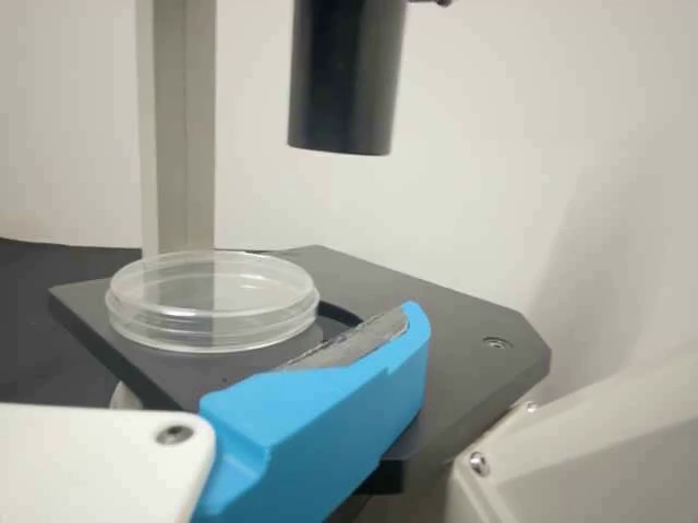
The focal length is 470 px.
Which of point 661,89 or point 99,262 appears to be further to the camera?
point 99,262

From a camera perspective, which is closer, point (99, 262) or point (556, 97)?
point (556, 97)

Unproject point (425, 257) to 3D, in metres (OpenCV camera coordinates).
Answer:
(0.087, -0.003, 0.540)

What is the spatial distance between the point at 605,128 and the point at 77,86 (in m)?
0.66

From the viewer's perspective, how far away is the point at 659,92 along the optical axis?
40.7 centimetres

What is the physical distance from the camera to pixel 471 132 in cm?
48.0

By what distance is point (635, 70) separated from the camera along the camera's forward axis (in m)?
0.41

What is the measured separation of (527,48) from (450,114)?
0.288 feet

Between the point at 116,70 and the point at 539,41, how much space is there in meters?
0.54

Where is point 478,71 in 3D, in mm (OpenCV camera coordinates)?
(124, -183, 462)

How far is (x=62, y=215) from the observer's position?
73.6 cm

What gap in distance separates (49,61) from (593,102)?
0.69m

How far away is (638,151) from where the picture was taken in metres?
0.42

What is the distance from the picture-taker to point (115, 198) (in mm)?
710

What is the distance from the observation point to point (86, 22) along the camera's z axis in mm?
642

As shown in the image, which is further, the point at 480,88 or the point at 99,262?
the point at 99,262

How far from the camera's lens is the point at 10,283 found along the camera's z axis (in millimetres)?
571

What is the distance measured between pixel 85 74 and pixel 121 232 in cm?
22.4

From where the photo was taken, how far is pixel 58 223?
2.435ft

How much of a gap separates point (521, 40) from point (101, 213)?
61.4 cm

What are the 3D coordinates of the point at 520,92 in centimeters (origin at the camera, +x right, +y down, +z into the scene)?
(16.0, -15.8, 44.8)
